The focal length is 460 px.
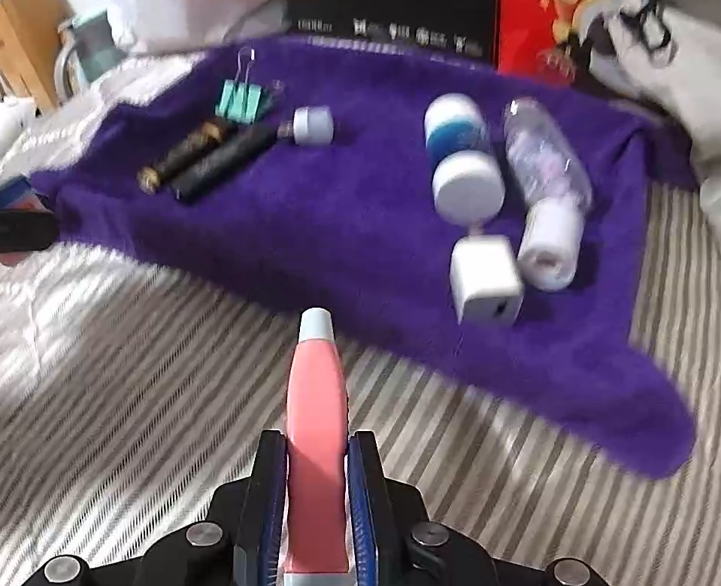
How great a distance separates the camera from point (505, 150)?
275 mm

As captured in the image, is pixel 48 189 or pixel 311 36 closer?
pixel 48 189

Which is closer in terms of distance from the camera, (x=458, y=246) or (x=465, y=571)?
(x=465, y=571)

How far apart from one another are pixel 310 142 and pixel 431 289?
137 mm

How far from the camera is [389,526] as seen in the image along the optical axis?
79 mm

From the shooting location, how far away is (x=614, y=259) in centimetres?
18.9

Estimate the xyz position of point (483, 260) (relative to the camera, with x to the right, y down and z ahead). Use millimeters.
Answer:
(52, -14, 192)

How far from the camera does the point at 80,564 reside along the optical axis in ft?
0.191

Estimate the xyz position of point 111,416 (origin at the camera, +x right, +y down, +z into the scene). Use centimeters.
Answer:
(-11.9, 5.8, 19.3)

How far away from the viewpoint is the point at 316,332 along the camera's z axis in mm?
133

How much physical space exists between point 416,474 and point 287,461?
7.7 cm

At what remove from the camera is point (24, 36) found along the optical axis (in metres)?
0.633

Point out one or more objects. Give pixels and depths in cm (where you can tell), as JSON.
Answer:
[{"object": "white cube charger", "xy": [485, 277], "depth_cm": 18.7}, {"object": "towel", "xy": [368, 214], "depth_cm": 25.1}, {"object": "white roll", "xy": [551, 238], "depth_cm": 19.7}, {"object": "clear bottle", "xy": [545, 154]}, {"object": "pink tube", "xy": [316, 387], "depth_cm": 12.3}]

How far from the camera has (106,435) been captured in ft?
0.614

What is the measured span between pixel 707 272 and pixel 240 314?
0.268 m

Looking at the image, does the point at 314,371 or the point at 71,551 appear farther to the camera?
the point at 71,551

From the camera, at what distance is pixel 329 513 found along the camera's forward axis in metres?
0.105

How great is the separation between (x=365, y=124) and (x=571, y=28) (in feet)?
0.573
